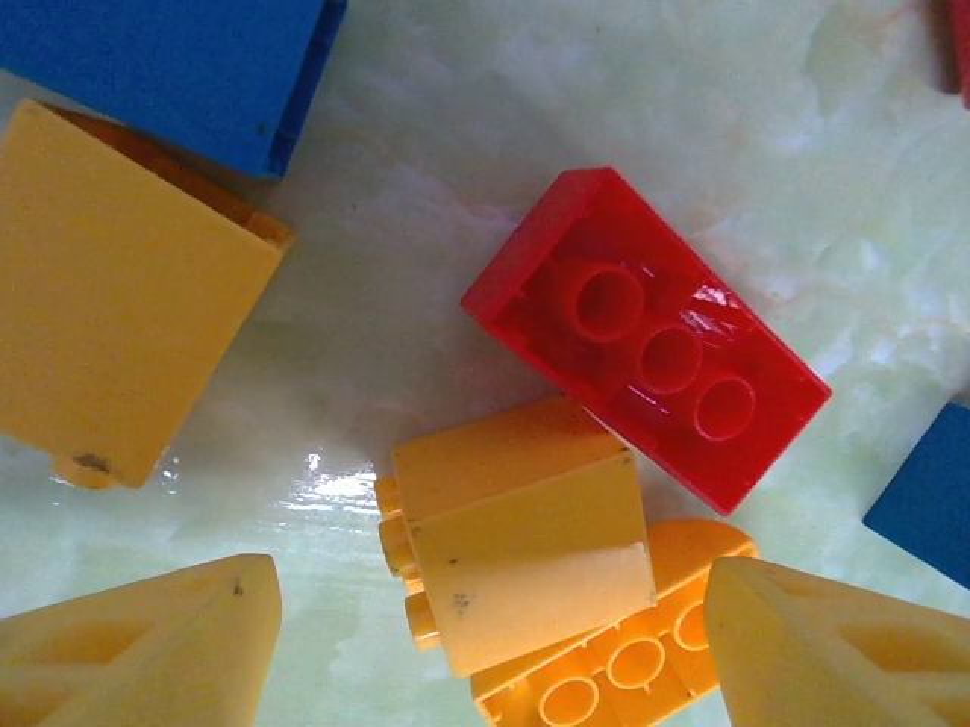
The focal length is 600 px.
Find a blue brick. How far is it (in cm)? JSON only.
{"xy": [920, 514], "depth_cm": 14.6}
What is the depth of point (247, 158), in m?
0.07
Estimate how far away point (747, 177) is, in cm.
12.2
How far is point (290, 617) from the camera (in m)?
0.12
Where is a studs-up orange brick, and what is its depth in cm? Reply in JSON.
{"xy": [513, 533], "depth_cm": 9.6}
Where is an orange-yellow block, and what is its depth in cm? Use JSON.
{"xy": [137, 265], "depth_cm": 7.2}
